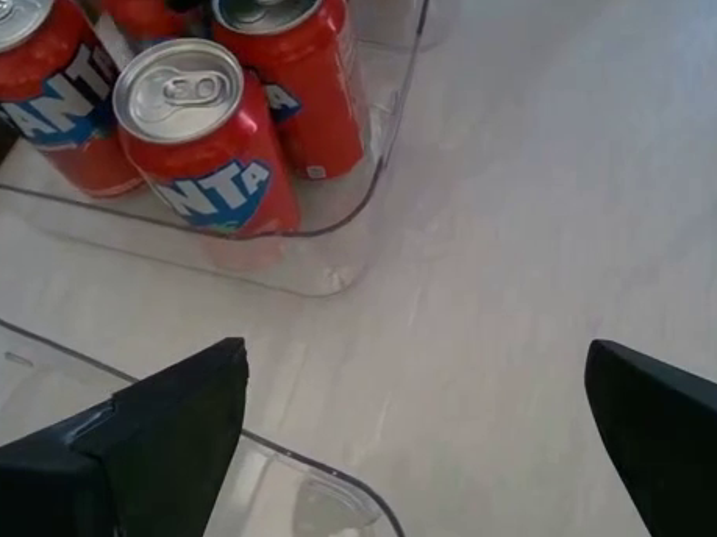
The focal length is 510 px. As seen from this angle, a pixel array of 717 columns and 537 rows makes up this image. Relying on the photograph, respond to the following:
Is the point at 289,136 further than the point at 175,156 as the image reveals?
Yes

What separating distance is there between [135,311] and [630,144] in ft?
1.097

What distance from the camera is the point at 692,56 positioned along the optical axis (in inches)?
14.26

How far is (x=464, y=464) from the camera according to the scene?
0.263 metres

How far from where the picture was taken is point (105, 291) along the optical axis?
1.022 feet

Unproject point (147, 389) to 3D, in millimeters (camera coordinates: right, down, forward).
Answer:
(-33, 19, 79)

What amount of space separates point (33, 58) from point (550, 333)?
0.973 feet

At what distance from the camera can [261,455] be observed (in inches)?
10.62

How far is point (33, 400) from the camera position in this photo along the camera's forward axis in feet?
0.941

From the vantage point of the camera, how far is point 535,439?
0.266m

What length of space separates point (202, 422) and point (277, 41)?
0.617 feet

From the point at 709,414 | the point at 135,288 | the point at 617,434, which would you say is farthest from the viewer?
the point at 135,288

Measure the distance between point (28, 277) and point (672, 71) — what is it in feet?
1.500

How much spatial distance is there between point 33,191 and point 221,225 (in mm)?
185

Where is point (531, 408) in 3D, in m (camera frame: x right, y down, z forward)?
(0.094, 0.076, 0.272)

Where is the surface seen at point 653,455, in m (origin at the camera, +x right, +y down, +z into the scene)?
(0.049, 0.031, 0.082)

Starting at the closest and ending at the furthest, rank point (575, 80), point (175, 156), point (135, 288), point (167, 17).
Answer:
point (175, 156) → point (167, 17) → point (135, 288) → point (575, 80)

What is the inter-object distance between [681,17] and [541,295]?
256mm

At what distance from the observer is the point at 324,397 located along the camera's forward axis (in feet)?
0.918

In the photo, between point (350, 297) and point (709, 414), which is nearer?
point (709, 414)

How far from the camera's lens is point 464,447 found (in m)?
0.266

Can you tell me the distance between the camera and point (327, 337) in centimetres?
29.3

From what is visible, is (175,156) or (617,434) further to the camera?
(175,156)
